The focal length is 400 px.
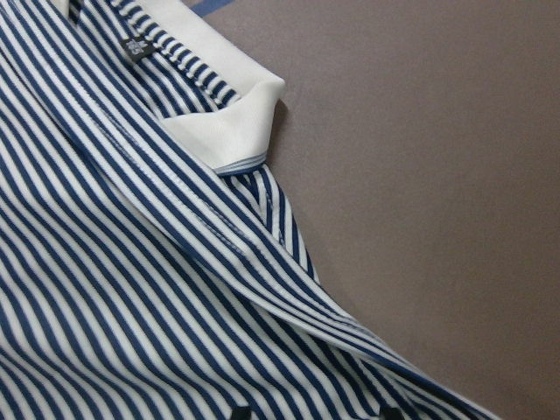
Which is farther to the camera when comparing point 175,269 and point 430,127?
point 430,127

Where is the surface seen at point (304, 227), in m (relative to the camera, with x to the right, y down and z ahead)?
(0.011, 0.009, 0.186)

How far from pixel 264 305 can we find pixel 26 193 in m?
0.120

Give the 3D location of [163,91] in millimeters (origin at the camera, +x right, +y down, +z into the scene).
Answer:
(-61, -60, 208)

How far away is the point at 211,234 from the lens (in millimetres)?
169

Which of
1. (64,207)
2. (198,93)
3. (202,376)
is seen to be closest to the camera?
(202,376)

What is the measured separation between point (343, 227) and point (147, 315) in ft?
0.303

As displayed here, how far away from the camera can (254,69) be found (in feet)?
0.668

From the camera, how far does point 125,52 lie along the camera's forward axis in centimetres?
21.0

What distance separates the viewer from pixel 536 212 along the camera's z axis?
0.591 feet

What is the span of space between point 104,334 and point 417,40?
0.205 meters

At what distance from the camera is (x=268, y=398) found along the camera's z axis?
0.518 ft

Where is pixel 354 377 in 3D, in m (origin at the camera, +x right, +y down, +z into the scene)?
(0.029, 0.066, 0.158)

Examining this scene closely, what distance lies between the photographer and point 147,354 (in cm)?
16.0

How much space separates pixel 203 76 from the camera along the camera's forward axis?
0.204 meters

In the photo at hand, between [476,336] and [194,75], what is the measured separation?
0.580 ft

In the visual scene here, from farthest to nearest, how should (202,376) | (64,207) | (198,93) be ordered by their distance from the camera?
(198,93), (64,207), (202,376)

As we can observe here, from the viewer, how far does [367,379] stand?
15.8 centimetres

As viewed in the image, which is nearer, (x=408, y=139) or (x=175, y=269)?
(x=175, y=269)

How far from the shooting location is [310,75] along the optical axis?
0.210 metres

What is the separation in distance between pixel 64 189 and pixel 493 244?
19.2cm

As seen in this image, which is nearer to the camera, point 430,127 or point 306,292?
point 306,292

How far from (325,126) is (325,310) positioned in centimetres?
9.0
